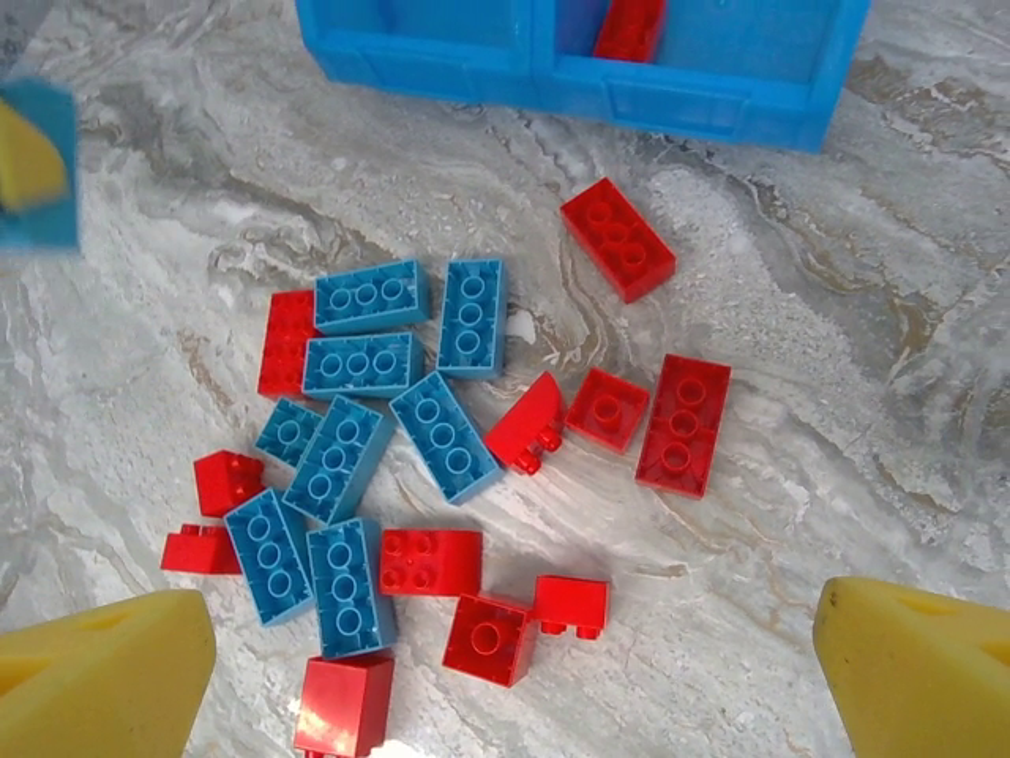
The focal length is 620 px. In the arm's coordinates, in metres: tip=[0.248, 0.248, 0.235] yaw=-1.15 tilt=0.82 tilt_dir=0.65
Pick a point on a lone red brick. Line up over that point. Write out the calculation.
Lone red brick: at (619, 239)
Going straight down, the gripper lands at: (623, 605)
Error right in the image ~ 0.013 m
Error up in the image ~ 0.184 m
Image right, in the arm's axes = (cos(yaw), sin(yaw)) = (cos(-1.15), sin(-1.15)) = (0.408, -0.913)
Image up, in the arm's axes = (-sin(yaw), cos(yaw)) = (0.913, 0.408)
Move = error right * image right + error up * image up = 0.013 * (0.408, -0.913) + 0.184 * (0.913, 0.408) = (0.173, 0.063) m
New position = tip + move = (0.248, 0.248) + (0.173, 0.063) = (0.421, 0.311) m
Length of the move = sqrt(0.173**2 + 0.063**2) = 0.184 m
Lined up already (within 0.02 m)? 0.184 >= 0.02, so no
